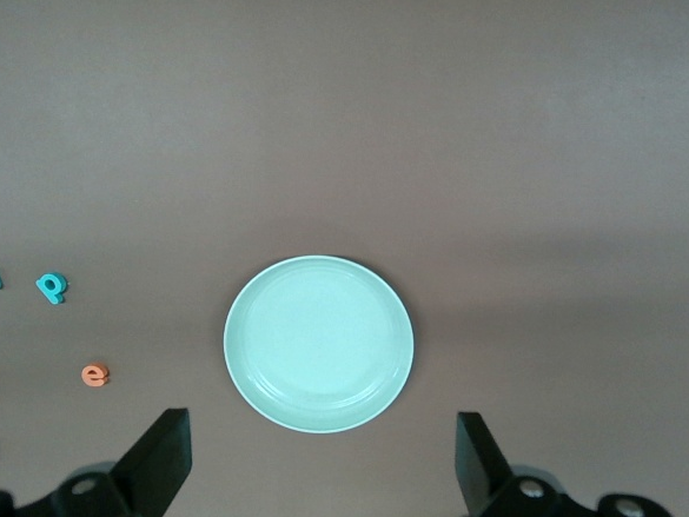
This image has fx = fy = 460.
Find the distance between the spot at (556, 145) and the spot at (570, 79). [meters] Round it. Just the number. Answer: 0.06
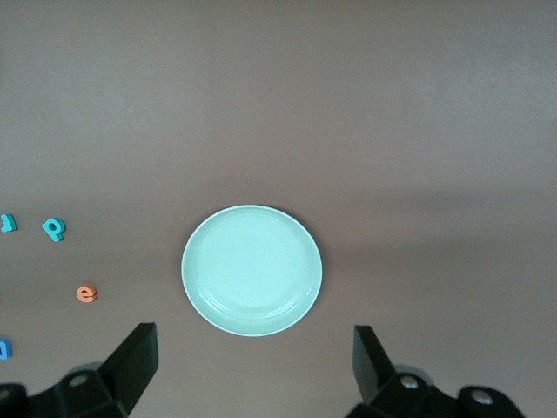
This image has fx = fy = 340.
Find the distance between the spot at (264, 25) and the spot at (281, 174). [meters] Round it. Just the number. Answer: 0.19
